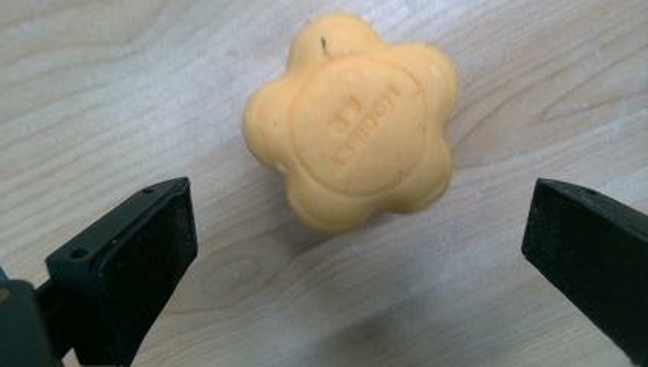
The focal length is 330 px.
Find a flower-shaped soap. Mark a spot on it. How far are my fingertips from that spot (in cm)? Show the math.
Where the fingertips would meet: pixel (353, 189), depth ≈ 11.2 cm
Flower-shaped soap: pixel (344, 120), depth ≈ 9.0 cm
Ahead = object depth − fingertip depth = 9.0 − 11.2 = -2.2 cm
Right of the fingertips ≈ -0.4 cm
Down from the fingertips ≈ -1.9 cm
Straight-line distance = √(ahead² + right² + down²) = √((-2.2)² + (-0.4)² + (-1.9)²) = 2.9 cm
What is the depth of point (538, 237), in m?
0.09
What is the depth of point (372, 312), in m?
0.13
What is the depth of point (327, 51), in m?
0.09
